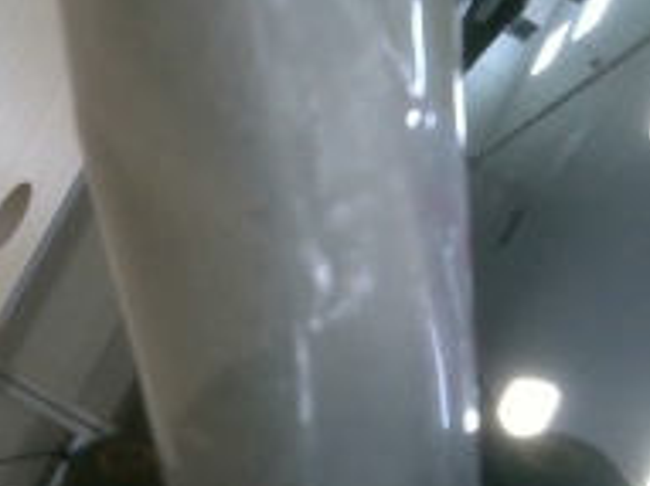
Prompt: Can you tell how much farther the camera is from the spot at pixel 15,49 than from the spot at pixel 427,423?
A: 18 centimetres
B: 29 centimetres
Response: B

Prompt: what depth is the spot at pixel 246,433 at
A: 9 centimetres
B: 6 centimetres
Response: B

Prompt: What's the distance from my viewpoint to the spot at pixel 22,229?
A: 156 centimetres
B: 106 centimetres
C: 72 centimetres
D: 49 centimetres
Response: D

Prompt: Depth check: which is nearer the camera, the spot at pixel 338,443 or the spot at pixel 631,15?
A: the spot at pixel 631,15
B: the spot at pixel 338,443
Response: B

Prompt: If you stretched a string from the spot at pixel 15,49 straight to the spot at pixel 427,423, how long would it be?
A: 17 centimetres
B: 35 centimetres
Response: B

